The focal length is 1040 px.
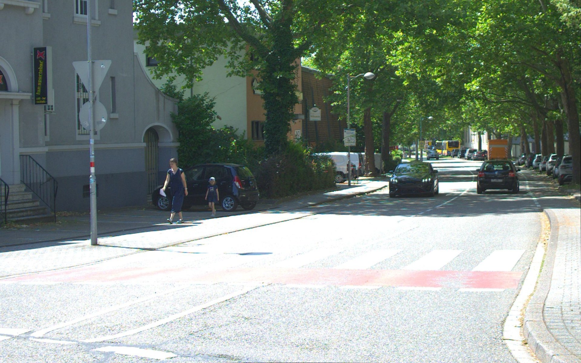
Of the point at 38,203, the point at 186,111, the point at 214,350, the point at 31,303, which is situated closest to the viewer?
the point at 214,350

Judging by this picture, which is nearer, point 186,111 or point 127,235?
point 127,235

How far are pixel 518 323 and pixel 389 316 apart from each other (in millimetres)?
1230

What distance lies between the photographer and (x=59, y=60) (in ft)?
92.9

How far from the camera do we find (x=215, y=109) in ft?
128

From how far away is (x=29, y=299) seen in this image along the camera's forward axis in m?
12.1

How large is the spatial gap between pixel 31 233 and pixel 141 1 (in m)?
13.3

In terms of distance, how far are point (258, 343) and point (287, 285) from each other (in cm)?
415

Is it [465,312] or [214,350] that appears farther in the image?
[465,312]

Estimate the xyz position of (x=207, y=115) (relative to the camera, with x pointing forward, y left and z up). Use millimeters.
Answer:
(37804, 2971, 2267)

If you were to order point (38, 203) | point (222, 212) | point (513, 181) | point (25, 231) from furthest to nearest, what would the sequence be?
point (513, 181), point (222, 212), point (38, 203), point (25, 231)

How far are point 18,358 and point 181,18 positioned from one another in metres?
33.0

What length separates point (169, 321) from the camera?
398 inches

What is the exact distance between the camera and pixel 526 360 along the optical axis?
26.0 ft

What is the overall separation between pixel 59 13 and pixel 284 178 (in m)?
9.94

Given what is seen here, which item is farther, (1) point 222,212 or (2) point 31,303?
(1) point 222,212

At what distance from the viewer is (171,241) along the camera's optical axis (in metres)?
20.5

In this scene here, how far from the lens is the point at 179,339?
29.5 ft

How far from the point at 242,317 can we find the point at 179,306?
1008 millimetres

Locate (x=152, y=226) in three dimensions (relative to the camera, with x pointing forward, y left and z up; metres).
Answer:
(26.14, 3.45, -1.21)

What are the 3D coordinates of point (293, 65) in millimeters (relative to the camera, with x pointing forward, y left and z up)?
(39956, -213, 4292)

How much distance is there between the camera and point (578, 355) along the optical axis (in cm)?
760

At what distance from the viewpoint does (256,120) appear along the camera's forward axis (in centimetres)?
4639
